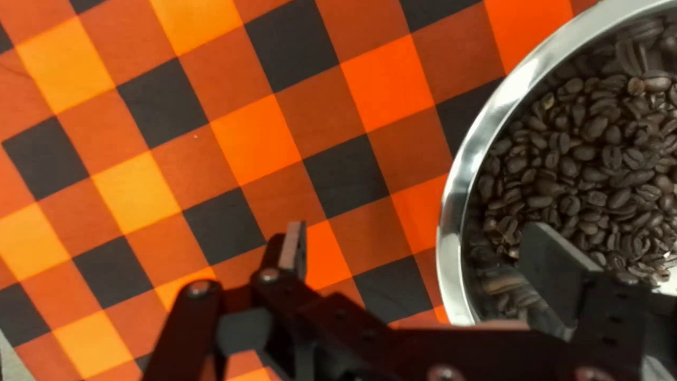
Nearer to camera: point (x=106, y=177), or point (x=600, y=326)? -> point (x=600, y=326)
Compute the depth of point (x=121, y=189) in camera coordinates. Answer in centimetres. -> 24.4
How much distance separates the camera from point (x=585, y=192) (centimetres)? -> 20.7
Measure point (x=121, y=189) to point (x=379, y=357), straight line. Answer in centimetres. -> 22.2
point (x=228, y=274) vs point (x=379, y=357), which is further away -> point (x=228, y=274)
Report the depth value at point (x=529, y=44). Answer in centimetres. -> 21.4
